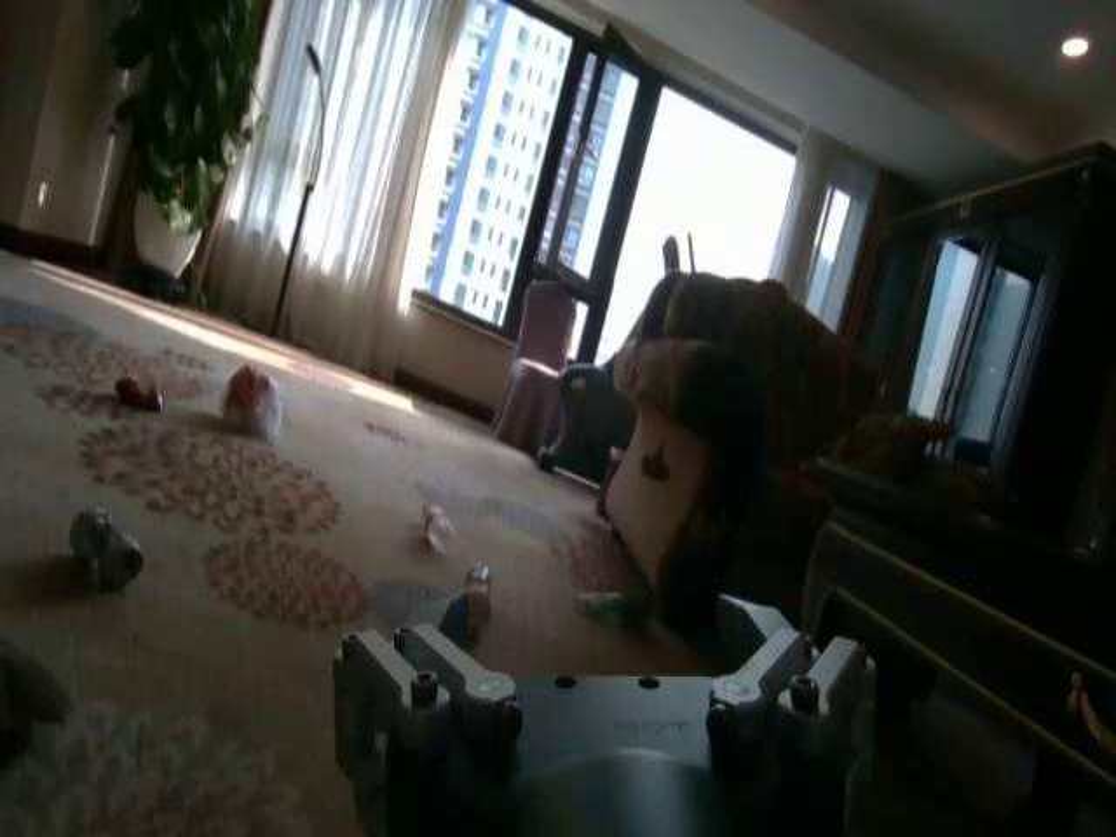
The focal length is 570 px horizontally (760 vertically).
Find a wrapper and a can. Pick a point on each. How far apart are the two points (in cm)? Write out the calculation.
Wrapper: pixel (251, 398), depth ≈ 173.3 cm
Can: pixel (105, 550), depth ≈ 85.5 cm
Difference in the image plane ≈ 33.2 cm
Depth difference = 173.3 − 85.5 = 87.8 cm
Straight-line distance = √(difference in the image plane² + depth difference²) = √(33.2² + 87.8²) = 93.9 cm
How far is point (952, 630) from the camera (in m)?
0.94
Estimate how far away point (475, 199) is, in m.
4.17
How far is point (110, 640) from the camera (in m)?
0.76
